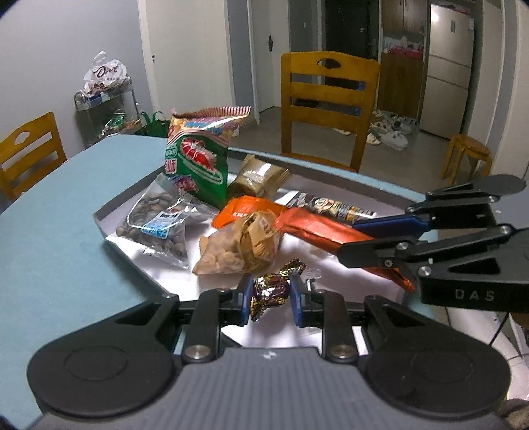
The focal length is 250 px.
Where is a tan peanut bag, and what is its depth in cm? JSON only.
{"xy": [238, 248], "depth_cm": 18.5}
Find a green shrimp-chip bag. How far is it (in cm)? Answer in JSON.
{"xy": [198, 158], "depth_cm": 24.0}
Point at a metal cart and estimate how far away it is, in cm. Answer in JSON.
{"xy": [105, 112], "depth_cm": 110.9}
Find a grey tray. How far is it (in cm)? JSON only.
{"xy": [109, 211], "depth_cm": 24.5}
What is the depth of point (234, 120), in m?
0.245
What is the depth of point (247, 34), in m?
1.948
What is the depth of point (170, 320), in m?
0.084
